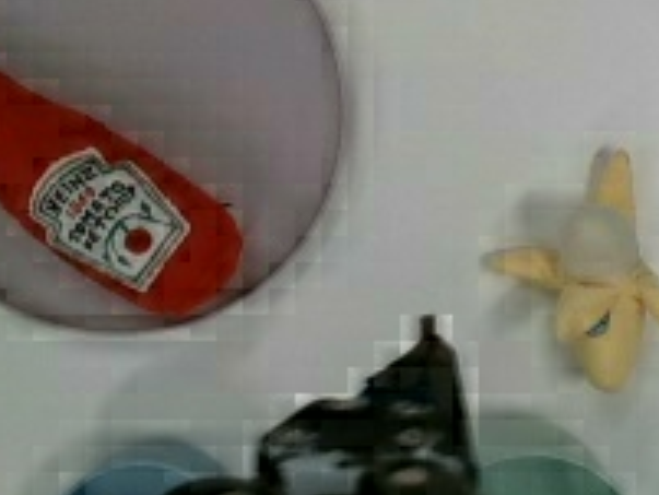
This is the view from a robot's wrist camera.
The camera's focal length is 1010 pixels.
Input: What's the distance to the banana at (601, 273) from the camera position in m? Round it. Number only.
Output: 0.53
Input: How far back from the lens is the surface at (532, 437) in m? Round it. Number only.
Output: 0.55
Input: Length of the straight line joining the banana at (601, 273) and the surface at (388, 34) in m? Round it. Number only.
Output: 0.18
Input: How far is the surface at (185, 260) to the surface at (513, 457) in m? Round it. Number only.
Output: 0.21
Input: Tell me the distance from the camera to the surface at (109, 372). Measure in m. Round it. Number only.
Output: 0.56
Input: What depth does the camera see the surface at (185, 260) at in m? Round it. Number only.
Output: 0.51
